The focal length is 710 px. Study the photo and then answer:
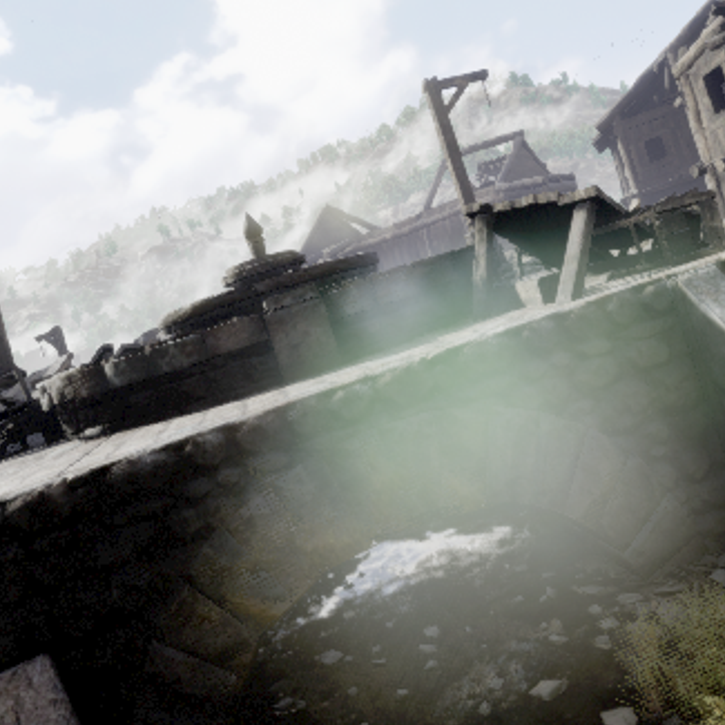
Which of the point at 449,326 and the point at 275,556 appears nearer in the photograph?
the point at 275,556

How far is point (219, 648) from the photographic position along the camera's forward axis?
13.0 ft

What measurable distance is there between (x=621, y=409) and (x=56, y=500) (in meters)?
3.15

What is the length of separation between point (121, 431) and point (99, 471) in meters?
3.63

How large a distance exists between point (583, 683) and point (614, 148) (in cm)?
3082

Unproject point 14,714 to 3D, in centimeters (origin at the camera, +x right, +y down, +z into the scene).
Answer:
(-152, 150, 344)

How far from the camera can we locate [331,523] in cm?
400

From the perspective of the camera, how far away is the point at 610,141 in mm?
30635

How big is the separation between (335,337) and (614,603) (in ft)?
12.0

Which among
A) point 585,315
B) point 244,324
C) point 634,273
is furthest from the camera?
point 244,324

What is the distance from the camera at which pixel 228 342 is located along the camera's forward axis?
6833 millimetres

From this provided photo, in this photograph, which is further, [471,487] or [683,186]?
[683,186]

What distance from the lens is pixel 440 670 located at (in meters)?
4.19

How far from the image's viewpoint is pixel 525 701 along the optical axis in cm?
367

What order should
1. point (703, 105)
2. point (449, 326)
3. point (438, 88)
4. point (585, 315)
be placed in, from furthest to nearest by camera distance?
point (703, 105), point (438, 88), point (449, 326), point (585, 315)

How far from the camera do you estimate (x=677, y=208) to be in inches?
228

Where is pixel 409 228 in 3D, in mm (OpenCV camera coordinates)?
(2518, -7208, 37073)

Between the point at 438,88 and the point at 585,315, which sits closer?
the point at 585,315

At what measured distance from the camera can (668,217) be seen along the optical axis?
5994 millimetres

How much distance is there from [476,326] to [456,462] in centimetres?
239

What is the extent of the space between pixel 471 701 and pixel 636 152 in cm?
2877

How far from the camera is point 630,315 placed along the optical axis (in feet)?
14.1

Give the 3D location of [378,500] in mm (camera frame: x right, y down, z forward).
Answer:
(90, 716, 4037)
